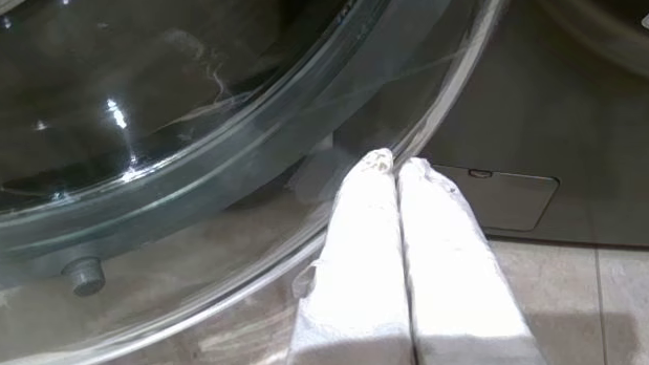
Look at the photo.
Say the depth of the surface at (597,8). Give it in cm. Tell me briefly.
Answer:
Depth: 53.1 centimeters.
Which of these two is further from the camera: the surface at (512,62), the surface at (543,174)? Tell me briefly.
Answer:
the surface at (543,174)
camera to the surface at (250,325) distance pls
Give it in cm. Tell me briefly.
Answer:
It's roughly 75.0 centimeters from the lens.
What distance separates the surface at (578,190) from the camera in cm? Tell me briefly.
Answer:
Depth: 69.6 centimeters.
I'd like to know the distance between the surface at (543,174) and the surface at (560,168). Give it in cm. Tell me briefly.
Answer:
About 1.8 centimeters apart.
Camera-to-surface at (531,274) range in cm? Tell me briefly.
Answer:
78.6 centimeters or so.
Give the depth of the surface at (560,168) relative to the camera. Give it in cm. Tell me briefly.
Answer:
Maybe 66.8 centimeters.
